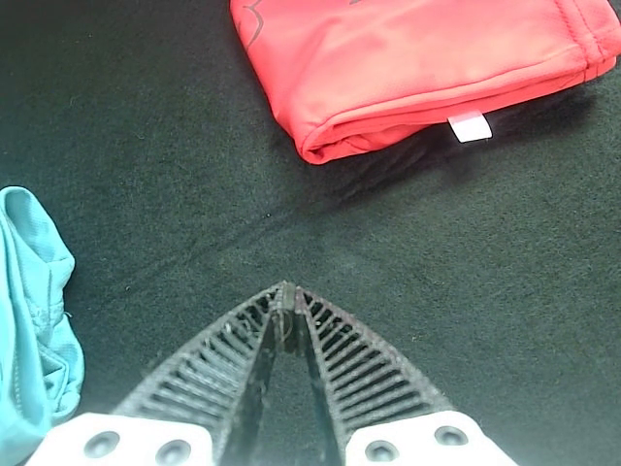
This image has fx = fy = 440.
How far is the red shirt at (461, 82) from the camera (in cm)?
20.1
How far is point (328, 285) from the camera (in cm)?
20.0
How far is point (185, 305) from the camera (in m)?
0.208
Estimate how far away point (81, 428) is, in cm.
7.6
